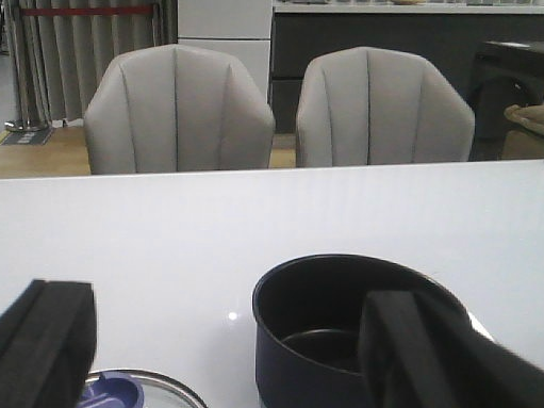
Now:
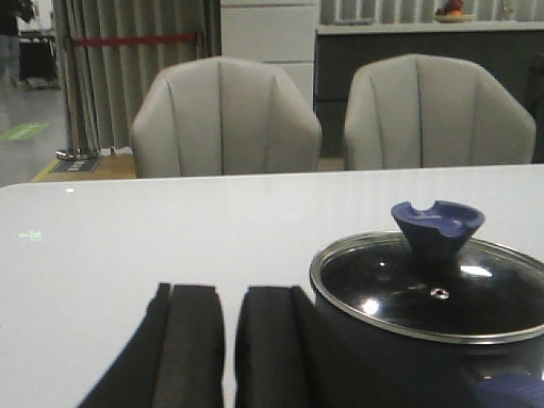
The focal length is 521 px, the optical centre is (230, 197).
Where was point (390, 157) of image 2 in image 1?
[339, 146]
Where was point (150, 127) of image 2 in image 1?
[104, 115]
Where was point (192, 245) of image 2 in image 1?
[145, 251]
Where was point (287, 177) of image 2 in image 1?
[240, 175]
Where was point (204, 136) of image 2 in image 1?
[160, 124]
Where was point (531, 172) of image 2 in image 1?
[467, 170]
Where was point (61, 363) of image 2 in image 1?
hidden
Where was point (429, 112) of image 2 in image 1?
[378, 104]
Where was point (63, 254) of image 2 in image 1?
[17, 261]
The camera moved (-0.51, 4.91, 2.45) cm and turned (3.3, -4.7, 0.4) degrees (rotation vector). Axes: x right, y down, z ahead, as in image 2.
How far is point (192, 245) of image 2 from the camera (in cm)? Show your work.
In image 1: (145, 251)
Lens distortion: small
Without the rotation = (145, 251) rotated by (-3.3, 4.7, -0.4) degrees = (188, 281)
Disparity in y = 281 - 245 = 36 px
Pixels from centre = 281 - 197 = 84 px
Depth = (focal length × move down - pixels from centre × move ahead) / disparity = (521 × 4.91 - 84 × 2.45) / 36 = (2558.11 - 205.8) / 36 = 2352.31 / 36 = 65.3 cm
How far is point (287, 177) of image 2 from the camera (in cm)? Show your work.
In image 1: (240, 175)
Lens distortion: small
Without the rotation = (240, 175) rotated by (-3.3, 4.7, -0.4) degrees = (283, 205)
Disparity in y = 205 - 177 = 28 px
Pixels from centre = 205 - 197 = 8 px
Depth = (focal length × move down - pixels from centre × move ahead) / disparity = (521 × 4.91 - 8 × 2.45) / 28 = (2558.11 - 19.6) / 28 = 2538.51 / 28 = 90.7 cm
